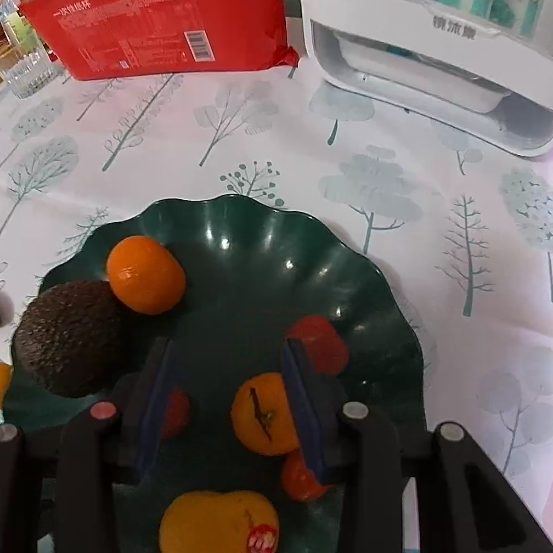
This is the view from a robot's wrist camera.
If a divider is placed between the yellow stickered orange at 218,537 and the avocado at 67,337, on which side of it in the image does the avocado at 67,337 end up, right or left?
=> left
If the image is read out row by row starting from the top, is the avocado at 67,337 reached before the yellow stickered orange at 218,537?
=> yes
